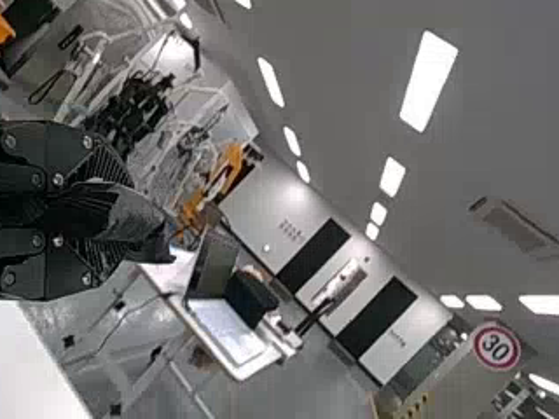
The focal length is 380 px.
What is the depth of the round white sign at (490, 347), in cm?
395.2
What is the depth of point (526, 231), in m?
3.558
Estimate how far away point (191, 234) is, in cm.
560.4
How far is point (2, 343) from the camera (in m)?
0.399
